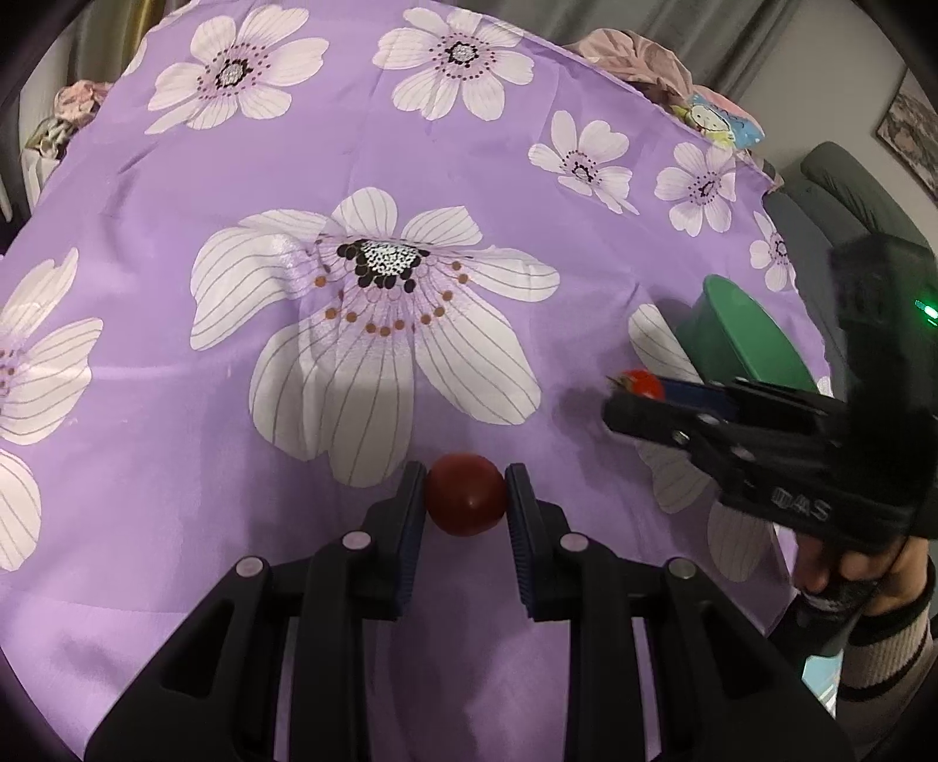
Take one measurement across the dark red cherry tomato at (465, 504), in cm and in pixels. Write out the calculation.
Actual size ≈ 2.7 cm
Edge pixels: (465, 453), (465, 537)
Apparent size = 537 − 453 = 84 px
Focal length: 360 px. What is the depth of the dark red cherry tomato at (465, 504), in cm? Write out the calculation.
Distance from the camera = focal length × actual size / apparent size = 360 × 2.7 / 84 = 11.6 cm
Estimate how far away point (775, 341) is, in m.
0.303
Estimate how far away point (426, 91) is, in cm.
38.2
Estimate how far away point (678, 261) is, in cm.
47.8
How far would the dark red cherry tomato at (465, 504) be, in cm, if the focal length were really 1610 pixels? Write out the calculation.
Distance from the camera = focal length × actual size / apparent size = 1610 × 2.7 / 84 = 51.8 cm
